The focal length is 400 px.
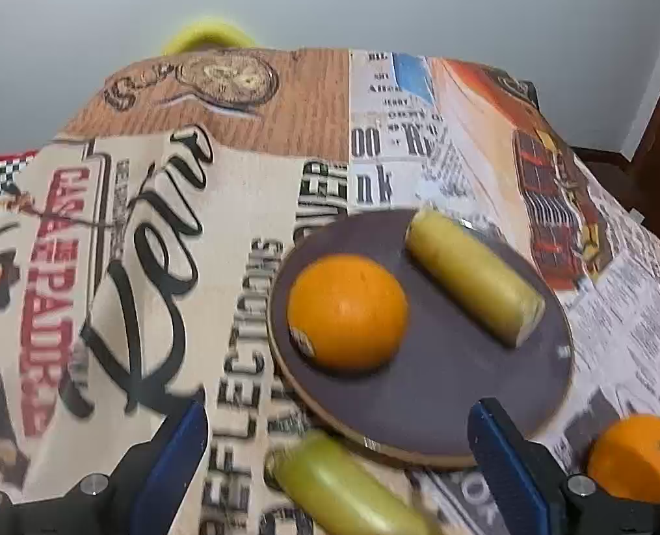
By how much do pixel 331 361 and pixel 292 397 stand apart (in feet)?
0.109

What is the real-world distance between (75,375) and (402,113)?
16.29 inches

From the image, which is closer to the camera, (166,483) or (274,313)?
(166,483)

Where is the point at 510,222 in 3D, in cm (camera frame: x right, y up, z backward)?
(15.7, 4.1, -32.3)

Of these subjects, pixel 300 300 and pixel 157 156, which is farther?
pixel 157 156

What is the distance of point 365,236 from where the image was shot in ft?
0.917

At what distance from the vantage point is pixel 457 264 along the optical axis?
24.3cm

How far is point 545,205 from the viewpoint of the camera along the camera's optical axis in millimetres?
347

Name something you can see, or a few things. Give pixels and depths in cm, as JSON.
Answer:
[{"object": "dark round plate", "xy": [460, 392], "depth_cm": 20.8}, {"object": "printed cloth", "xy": [144, 282], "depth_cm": 23.6}, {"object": "loose orange", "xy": [639, 456], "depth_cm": 14.2}]

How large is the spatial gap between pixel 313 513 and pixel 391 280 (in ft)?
0.404

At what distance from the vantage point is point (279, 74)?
1.537 ft

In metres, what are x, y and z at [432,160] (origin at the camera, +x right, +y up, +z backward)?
(0.101, 0.107, -0.380)

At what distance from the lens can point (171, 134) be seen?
345 mm

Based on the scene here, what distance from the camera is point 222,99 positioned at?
0.402 metres

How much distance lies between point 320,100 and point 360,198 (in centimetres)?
17.5

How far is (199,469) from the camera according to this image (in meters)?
0.170

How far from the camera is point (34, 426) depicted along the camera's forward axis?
0.172m

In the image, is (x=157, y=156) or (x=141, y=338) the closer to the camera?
(x=141, y=338)
